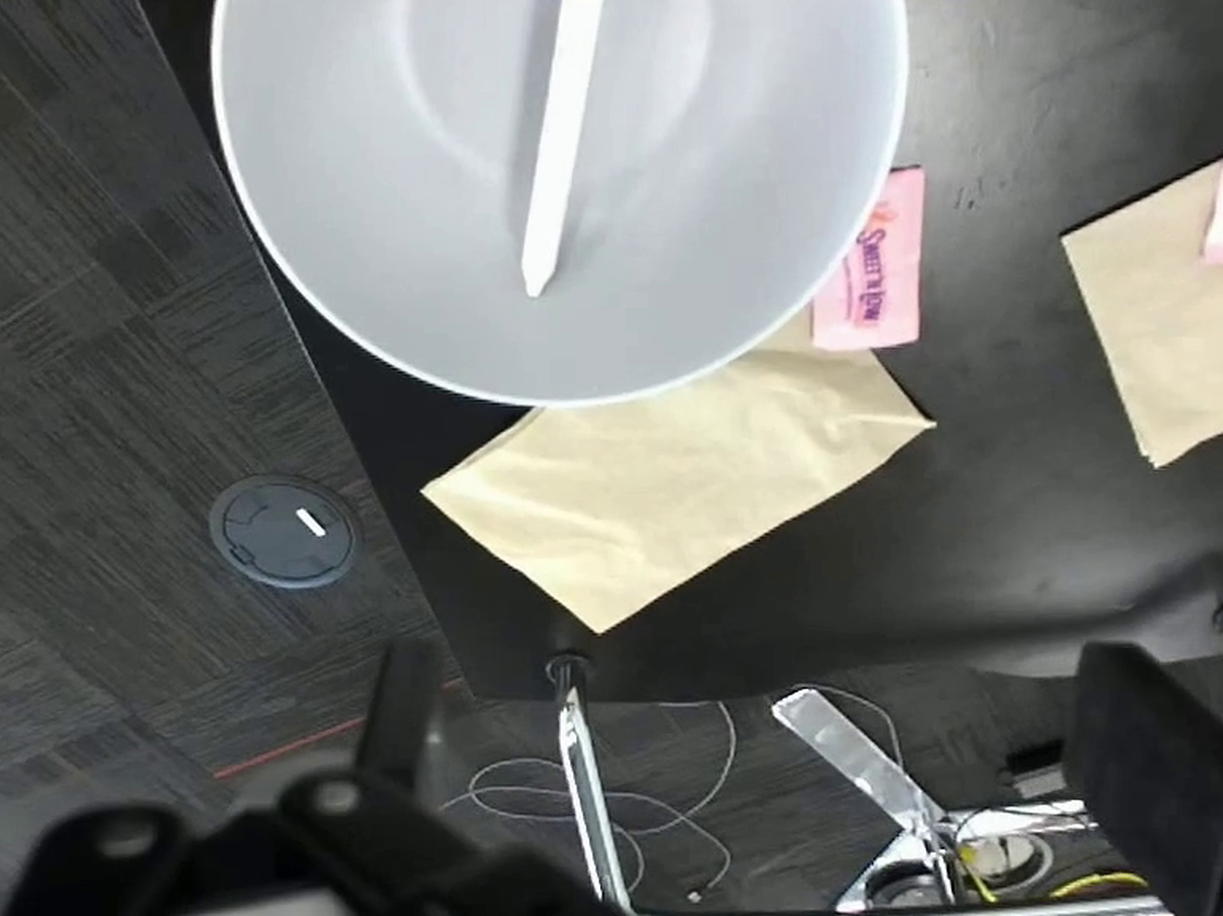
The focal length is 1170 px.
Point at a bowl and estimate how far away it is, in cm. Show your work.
Position in the image: (378, 70)
Endpoints: (237, 192), (877, 192)
Size in the image = 877 - 237 = 640 px
Real size ~ 16.3 cm
Depth = focal length * real size / size in the image = 1170 * 16.3 / 640 = 29.8 cm
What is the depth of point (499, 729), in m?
2.136
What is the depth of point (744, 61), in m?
0.327
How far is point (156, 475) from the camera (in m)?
1.717
